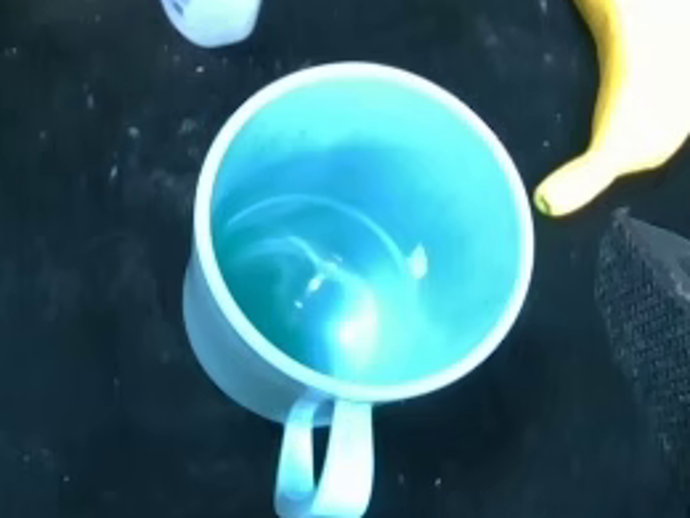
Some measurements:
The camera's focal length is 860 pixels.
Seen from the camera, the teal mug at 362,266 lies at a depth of 27 cm.
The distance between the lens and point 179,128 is 29 cm.
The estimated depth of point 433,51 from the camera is 32 cm.
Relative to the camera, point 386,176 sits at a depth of 23 cm.
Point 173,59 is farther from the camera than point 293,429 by 6 cm.
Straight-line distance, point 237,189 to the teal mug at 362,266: 6 cm.
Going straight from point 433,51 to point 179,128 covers 10 cm.
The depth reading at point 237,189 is 23 cm.
